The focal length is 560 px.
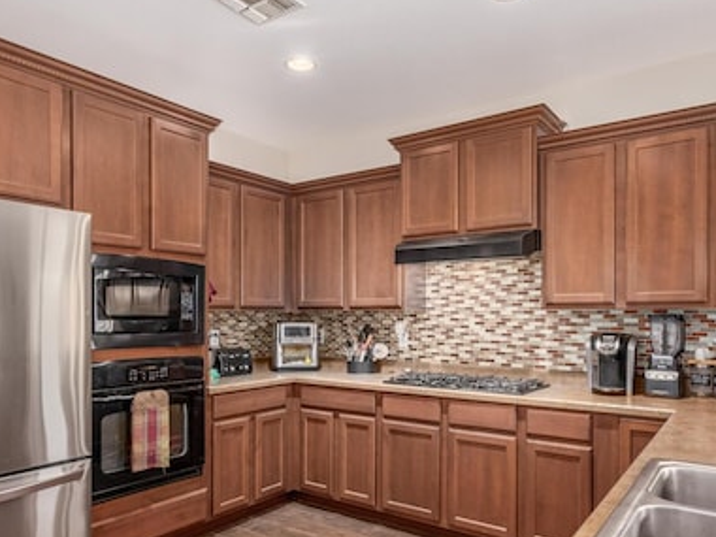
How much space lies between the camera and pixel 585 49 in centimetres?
307

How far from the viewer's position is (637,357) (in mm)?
3177

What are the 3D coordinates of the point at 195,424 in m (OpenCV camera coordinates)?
(-0.91, 0.87, 3.05)

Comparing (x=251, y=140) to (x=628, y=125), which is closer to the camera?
(x=628, y=125)

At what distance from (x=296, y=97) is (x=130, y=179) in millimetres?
1294

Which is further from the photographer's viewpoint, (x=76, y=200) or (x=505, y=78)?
(x=505, y=78)

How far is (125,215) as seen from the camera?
287cm

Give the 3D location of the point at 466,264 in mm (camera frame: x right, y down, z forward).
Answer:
(750, -15, 3917)

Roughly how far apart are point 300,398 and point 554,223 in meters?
1.95

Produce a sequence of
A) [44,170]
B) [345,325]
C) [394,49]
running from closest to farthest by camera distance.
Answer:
[44,170] → [394,49] → [345,325]

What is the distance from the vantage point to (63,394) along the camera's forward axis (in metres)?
2.29

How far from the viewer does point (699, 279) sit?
109 inches

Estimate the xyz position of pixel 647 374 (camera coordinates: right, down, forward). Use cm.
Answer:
(149, 55, 286)

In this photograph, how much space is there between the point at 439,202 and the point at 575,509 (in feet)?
6.21

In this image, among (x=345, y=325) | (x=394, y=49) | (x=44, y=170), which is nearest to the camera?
(x=44, y=170)

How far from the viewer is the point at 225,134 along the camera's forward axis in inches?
173

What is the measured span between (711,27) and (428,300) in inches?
87.4

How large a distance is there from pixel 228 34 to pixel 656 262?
96.3 inches

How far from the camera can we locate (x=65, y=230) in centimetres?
236

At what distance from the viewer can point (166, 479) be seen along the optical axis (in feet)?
9.50

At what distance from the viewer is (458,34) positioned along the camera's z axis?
2.91 m

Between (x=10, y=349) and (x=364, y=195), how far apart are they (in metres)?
2.55
